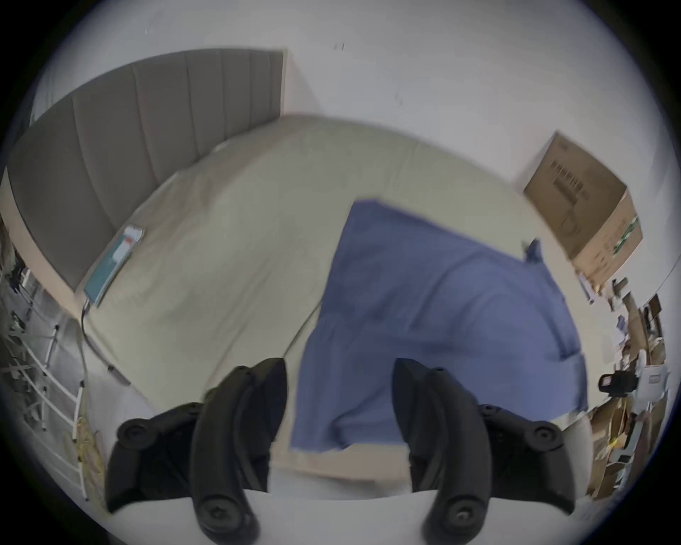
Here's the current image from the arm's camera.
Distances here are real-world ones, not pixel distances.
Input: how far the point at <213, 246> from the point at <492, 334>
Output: Approximately 44.1 cm
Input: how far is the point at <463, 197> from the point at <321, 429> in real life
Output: Approximately 63.6 cm
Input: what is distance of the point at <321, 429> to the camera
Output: Approximately 15.2 cm
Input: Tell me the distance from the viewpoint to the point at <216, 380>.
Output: Approximately 16.1 cm
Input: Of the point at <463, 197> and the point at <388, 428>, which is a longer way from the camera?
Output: The point at <463, 197>
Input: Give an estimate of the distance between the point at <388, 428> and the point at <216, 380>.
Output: Approximately 18.1 cm
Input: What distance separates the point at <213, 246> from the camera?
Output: Approximately 26.0 cm
